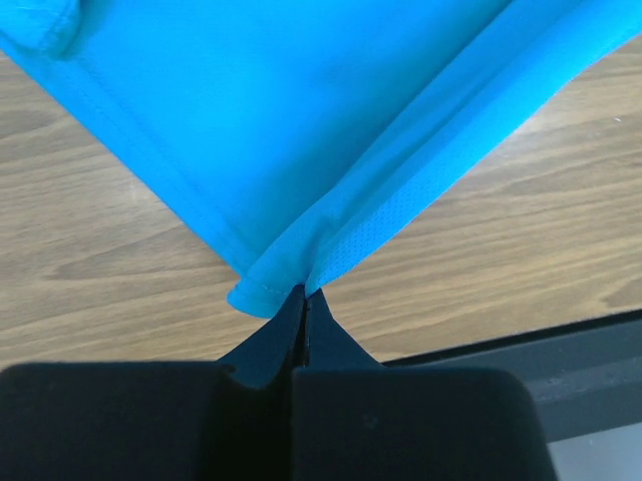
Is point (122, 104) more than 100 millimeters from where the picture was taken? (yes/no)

Yes

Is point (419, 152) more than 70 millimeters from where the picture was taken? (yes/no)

Yes

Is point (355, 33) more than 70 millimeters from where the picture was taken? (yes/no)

Yes

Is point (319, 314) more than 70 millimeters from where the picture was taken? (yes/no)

Yes

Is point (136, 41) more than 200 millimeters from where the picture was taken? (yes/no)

No

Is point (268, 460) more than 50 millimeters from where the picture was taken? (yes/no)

Yes

